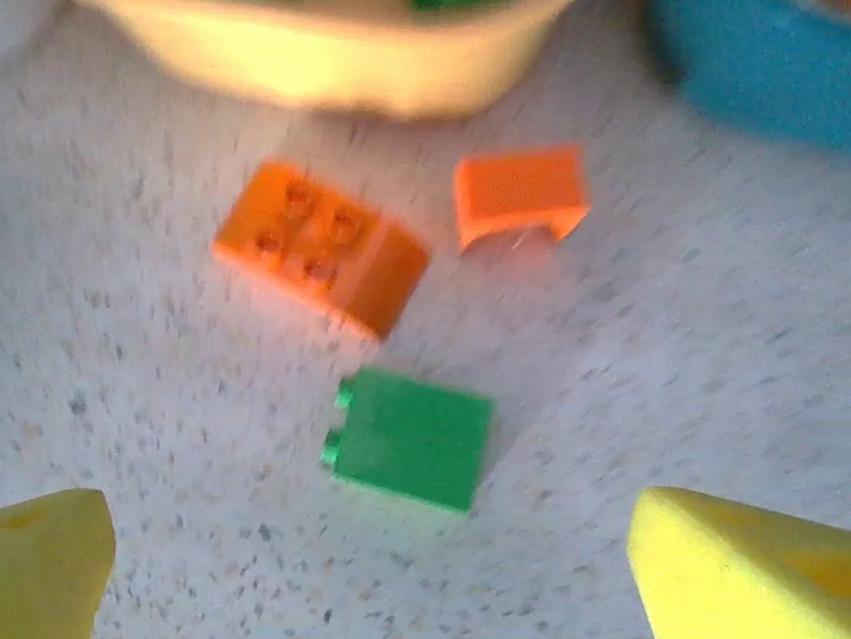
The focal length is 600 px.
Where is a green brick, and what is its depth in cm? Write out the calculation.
Pixel: (410, 441)
Opposite edges: (343, 421), (484, 458)
Size in the image = sqrt((484 - 343)**2 + (458 - 421)**2) = 146 px
Physical size ~ 3.9 cm
Distance = focal length * physical size / size in the image = 600 * 3.9 / 146 = 16.0 cm
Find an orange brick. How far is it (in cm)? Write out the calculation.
Pixel: (320, 247)
Opposite edges: (237, 200), (409, 294)
Size in the image = sqrt((409 - 237)**2 + (294 - 200)**2) = 196 px
Physical size ~ 5.9 cm
Distance = focal length * physical size / size in the image = 600 * 5.9 / 196 = 18.1 cm
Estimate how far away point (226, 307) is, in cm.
19.2
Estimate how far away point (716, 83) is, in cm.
16.3
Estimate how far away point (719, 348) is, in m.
0.175
